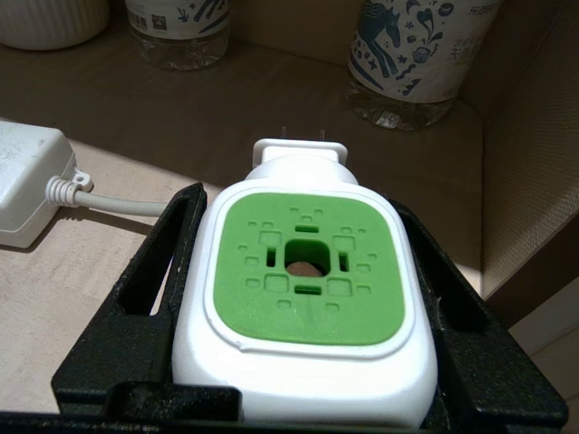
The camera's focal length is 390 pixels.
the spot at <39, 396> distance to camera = 130 millimeters
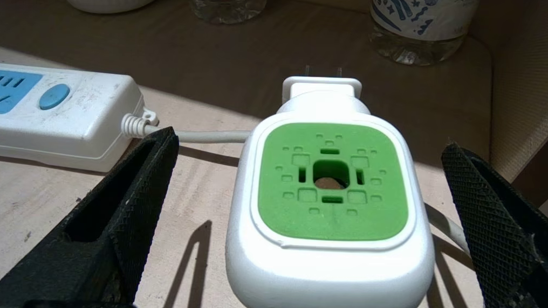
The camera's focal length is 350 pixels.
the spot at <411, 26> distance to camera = 229 millimeters
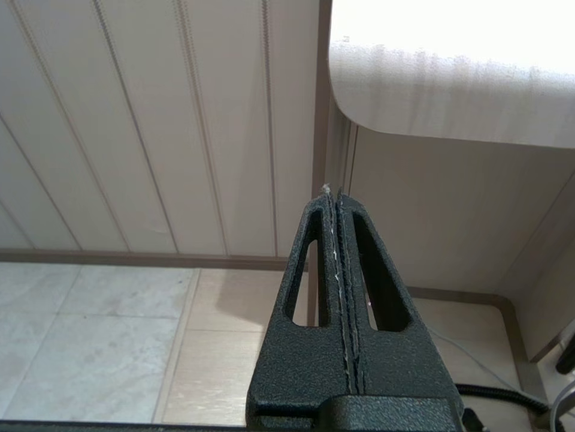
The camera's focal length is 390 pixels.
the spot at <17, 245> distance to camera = 952 millimeters
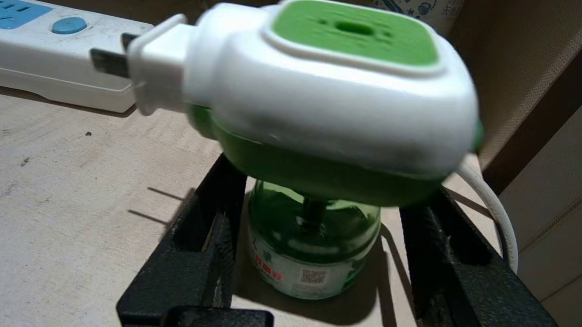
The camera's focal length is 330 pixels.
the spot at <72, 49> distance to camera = 153 millimeters
